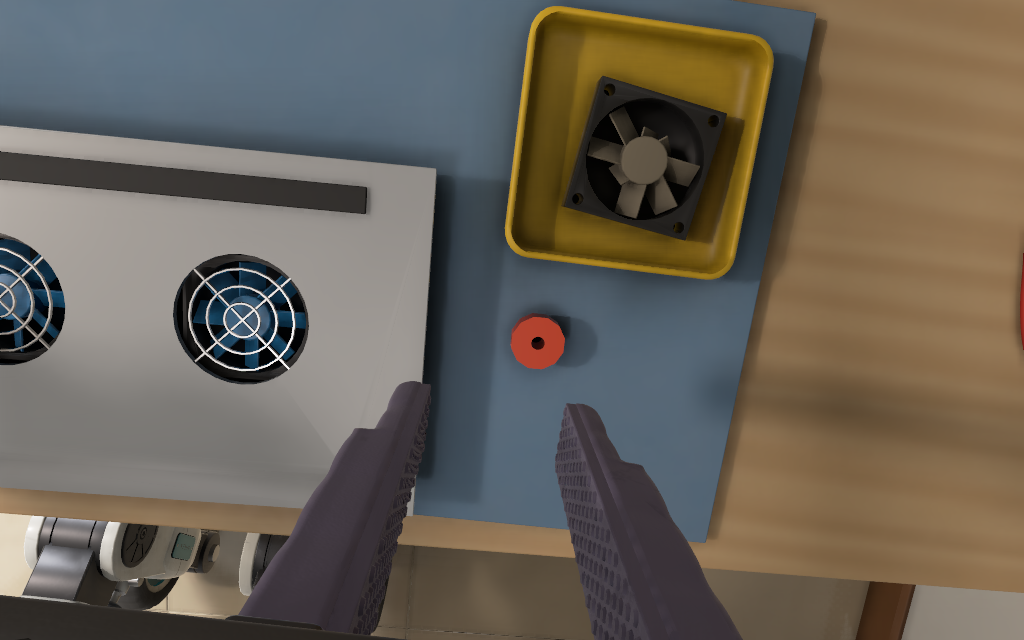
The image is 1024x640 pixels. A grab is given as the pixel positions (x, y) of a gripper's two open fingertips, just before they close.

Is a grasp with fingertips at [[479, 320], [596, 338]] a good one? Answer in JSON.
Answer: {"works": true}

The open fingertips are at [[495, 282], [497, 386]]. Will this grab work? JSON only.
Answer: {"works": false, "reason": "slips"}

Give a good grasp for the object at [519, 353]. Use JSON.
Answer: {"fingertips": [[492, 351], [581, 323]]}

